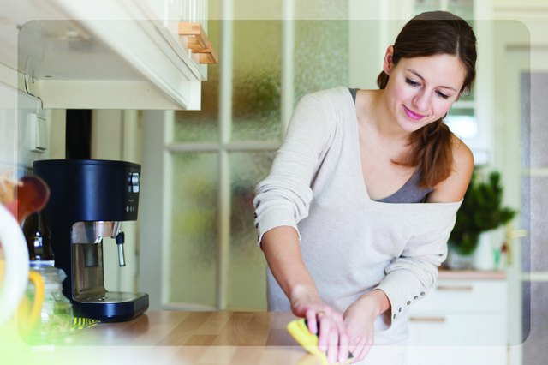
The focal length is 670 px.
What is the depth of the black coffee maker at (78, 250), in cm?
116.8
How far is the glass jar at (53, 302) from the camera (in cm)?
93.8
